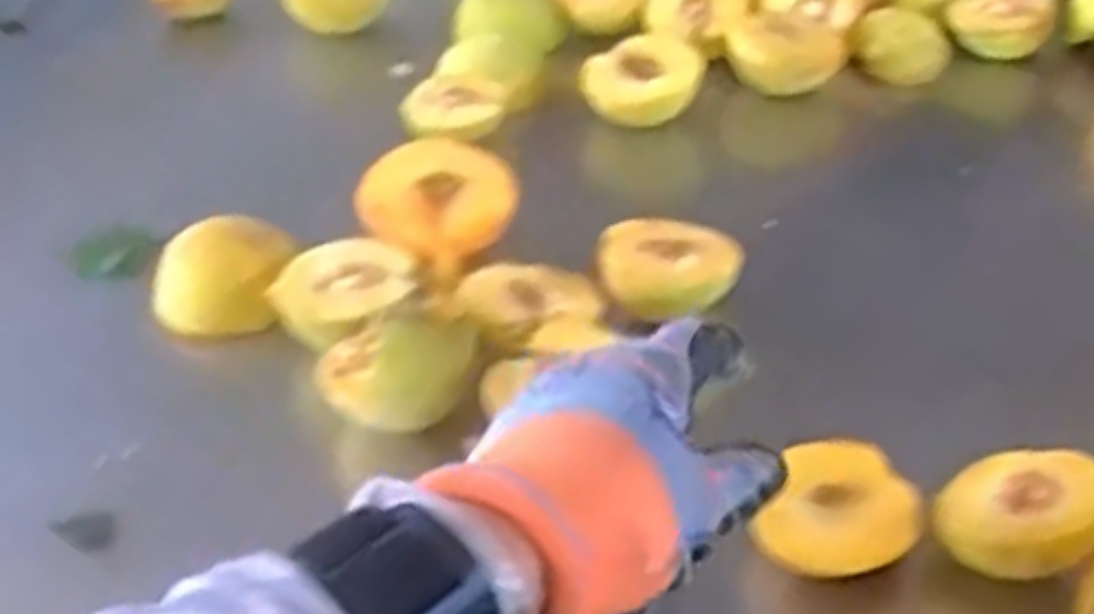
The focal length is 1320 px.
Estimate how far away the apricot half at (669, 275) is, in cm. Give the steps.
Edge pixels: (596, 264), (744, 264)
Actual size ≈ 6.7 cm
Apparent size = 744 − 596 = 148 px
Depth = focal length × actual size / apparent size = 1320 × 6.7 / 148 = 59.8 cm
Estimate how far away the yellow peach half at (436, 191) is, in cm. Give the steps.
Edge pixels: (353, 198), (520, 198)
Actual size ≈ 8.1 cm
Apparent size = 520 − 353 = 167 px
Depth = focal length × actual size / apparent size = 1320 × 8.1 / 167 = 64.0 cm
